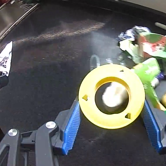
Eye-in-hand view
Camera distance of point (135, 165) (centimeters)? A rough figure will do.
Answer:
Around 21 centimeters.
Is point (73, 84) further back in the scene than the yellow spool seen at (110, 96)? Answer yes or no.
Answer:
Yes.
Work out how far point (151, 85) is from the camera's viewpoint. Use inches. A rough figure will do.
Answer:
Around 7 inches.
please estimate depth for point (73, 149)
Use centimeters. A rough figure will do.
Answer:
Around 25 centimeters.
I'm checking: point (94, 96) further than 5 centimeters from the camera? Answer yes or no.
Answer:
Yes.
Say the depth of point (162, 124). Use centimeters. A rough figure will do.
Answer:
Around 7 centimeters.
